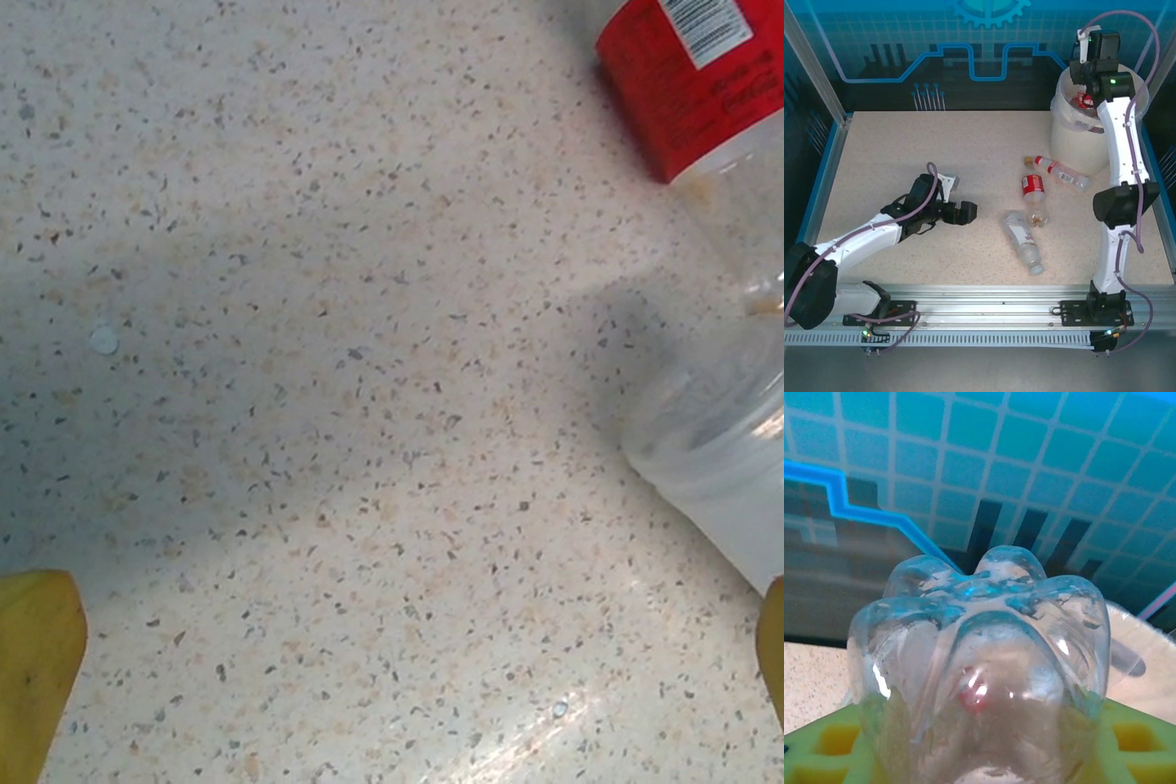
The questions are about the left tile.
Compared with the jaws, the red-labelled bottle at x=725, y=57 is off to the right.
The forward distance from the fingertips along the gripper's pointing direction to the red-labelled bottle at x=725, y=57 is 19.1 cm.
